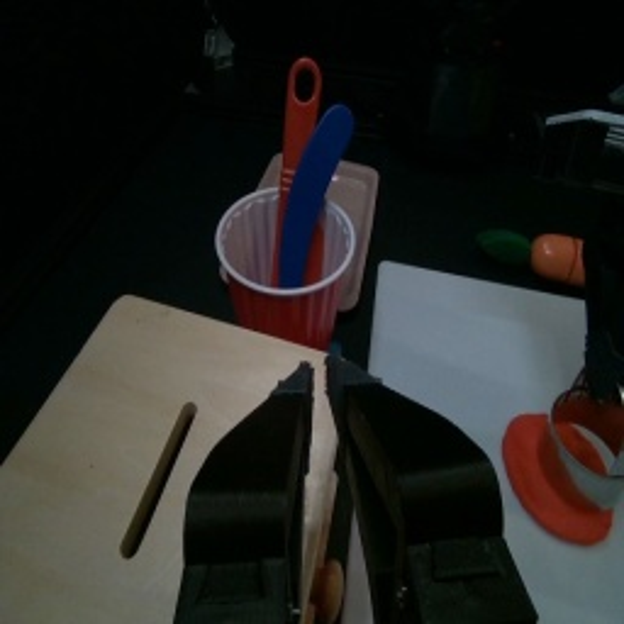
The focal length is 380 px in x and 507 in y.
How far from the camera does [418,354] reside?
337mm

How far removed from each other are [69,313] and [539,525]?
418mm

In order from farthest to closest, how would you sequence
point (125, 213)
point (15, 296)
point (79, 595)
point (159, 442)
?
1. point (125, 213)
2. point (15, 296)
3. point (159, 442)
4. point (79, 595)

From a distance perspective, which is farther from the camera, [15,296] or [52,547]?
[15,296]

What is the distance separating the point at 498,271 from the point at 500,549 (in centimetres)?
37.0

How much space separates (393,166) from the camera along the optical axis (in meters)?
0.505

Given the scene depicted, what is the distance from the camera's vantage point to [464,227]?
437mm

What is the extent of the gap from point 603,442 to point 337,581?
21.5cm

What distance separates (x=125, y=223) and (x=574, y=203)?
21.35 inches

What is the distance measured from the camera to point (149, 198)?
46.5 centimetres

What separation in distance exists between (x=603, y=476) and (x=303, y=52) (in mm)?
619

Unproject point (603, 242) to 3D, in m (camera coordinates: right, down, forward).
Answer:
(0.190, -0.035, 0.246)

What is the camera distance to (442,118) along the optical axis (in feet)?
1.616

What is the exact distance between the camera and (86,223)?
0.434 meters

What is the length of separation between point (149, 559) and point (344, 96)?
1.891 feet

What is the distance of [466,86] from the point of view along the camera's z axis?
1.560 ft

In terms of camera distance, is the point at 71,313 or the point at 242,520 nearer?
the point at 242,520

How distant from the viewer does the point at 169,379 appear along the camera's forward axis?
0.194 m

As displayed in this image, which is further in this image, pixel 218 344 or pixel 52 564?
pixel 218 344

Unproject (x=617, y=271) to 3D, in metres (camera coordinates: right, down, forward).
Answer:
(0.196, -0.020, 0.241)

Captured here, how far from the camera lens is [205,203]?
1.513 ft

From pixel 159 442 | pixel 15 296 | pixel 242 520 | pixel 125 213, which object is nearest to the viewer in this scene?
pixel 242 520

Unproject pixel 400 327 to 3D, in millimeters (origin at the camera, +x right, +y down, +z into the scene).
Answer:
(83, 10, 353)
